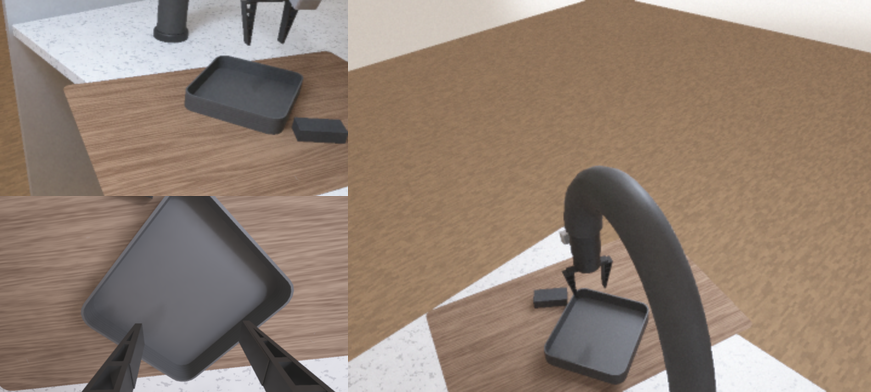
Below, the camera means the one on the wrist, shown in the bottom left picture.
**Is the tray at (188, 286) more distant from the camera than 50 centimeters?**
No

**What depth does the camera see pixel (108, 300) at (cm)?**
About 23 centimeters

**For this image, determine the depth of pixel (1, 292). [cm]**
About 23 centimeters

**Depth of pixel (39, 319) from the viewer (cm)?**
About 25 centimeters

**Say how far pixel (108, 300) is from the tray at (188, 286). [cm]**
About 11 centimeters

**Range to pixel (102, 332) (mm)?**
About 219 millimeters

